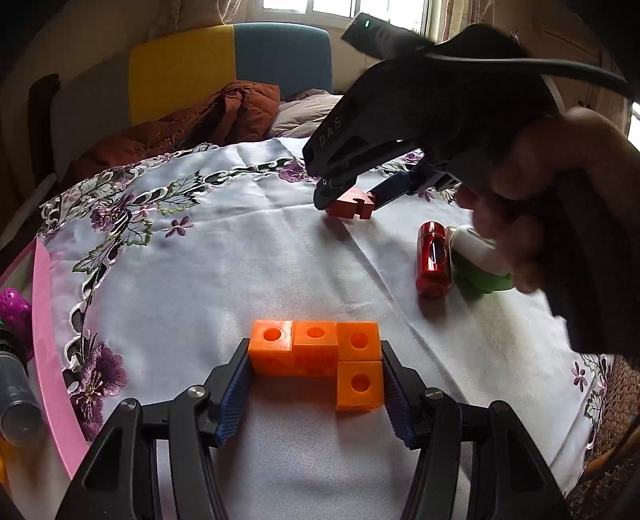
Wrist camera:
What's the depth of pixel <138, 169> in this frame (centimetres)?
26.2 cm
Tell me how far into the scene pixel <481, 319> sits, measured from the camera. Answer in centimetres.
14.3 cm
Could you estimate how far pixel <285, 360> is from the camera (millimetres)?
101 mm
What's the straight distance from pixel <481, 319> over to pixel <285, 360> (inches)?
5.4 in
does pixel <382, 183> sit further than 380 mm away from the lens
nope
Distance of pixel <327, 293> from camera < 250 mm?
yep
